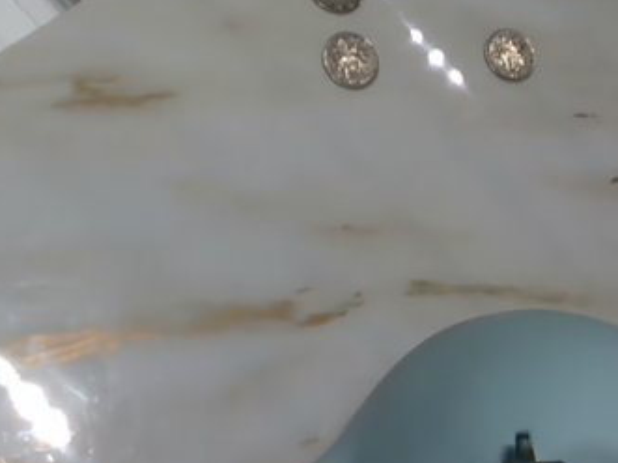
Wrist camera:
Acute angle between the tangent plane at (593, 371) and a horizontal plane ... 32°
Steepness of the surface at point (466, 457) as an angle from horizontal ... 54°
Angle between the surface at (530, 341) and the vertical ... 34°
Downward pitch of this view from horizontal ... 69°
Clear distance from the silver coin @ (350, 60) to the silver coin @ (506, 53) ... 0.052 m
